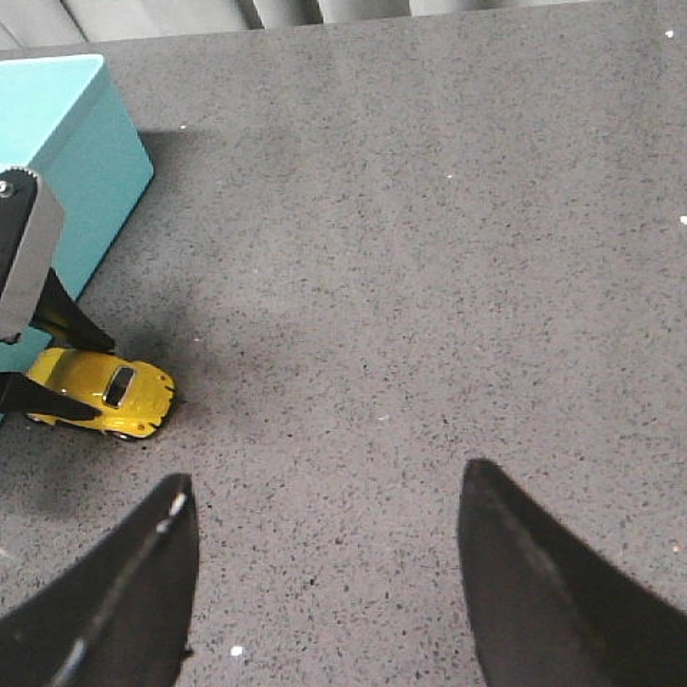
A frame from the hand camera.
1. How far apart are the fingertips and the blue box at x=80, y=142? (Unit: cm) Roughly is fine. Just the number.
44
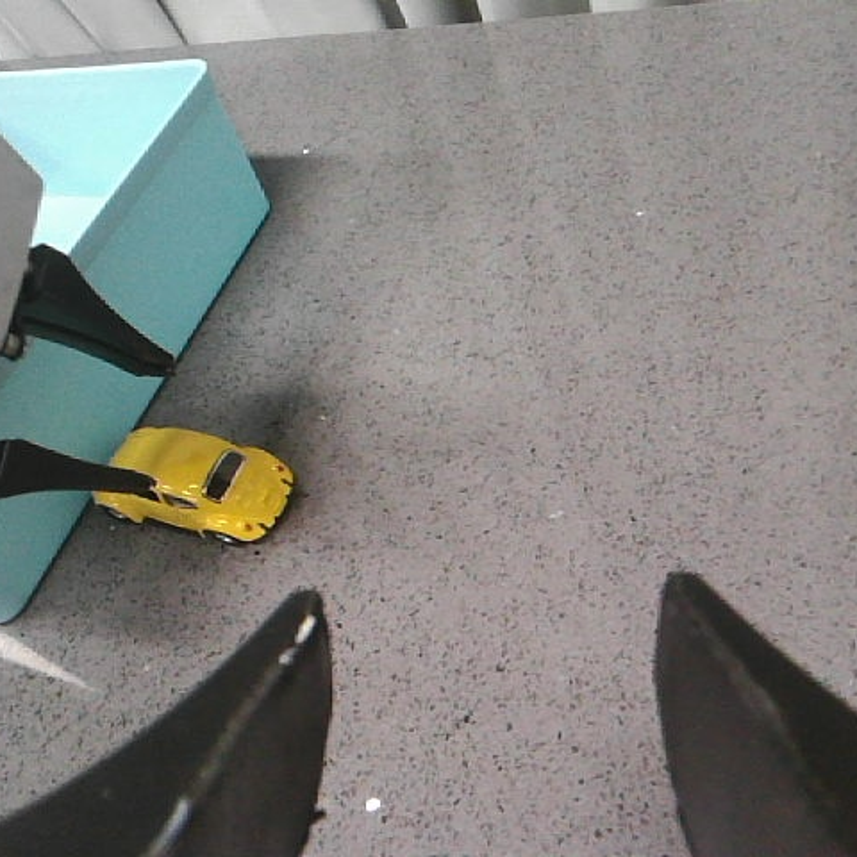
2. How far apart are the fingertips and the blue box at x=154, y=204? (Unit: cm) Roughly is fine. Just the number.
42
